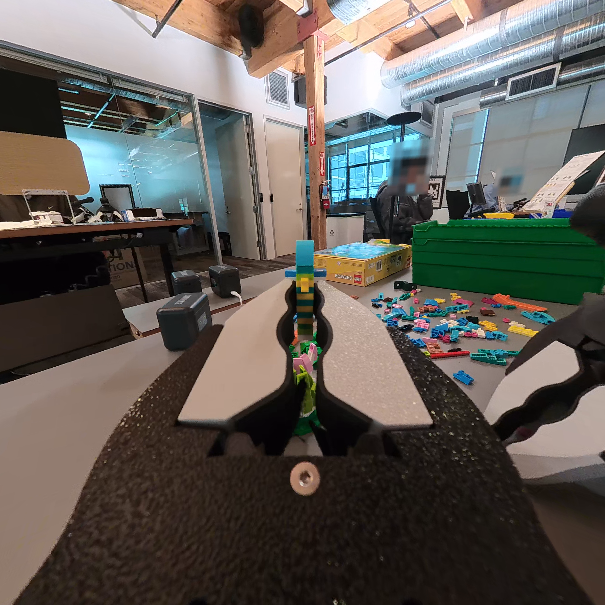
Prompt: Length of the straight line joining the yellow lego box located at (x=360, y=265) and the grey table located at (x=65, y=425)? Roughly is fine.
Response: Roughly 0.5m.

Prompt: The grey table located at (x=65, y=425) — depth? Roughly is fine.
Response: Roughly 0.2m.

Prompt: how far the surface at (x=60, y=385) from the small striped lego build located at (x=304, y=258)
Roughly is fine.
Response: Roughly 0.3m.

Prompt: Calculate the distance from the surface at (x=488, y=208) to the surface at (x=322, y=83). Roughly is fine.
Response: Roughly 2.7m.

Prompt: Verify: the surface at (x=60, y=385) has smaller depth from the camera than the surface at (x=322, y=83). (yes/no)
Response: Yes.

